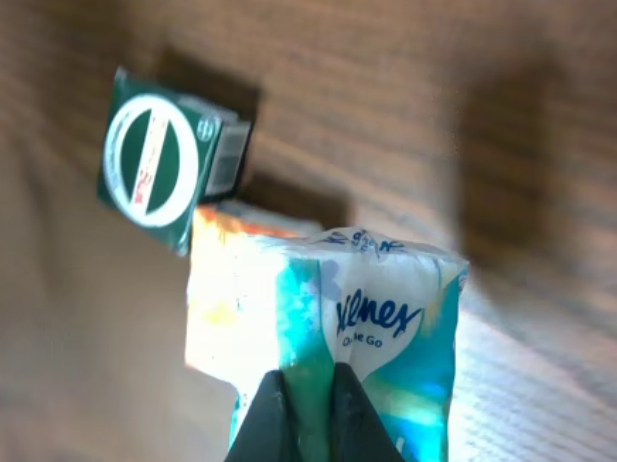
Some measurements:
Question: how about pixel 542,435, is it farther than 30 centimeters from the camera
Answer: No.

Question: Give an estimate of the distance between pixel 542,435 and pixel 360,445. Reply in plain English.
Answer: The segment joining pixel 542,435 and pixel 360,445 has a length of 13.7 centimeters.

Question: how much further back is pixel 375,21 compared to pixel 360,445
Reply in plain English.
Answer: Seen from the camera, pixel 375,21 lies further off than pixel 360,445 by about 10.9 centimeters.

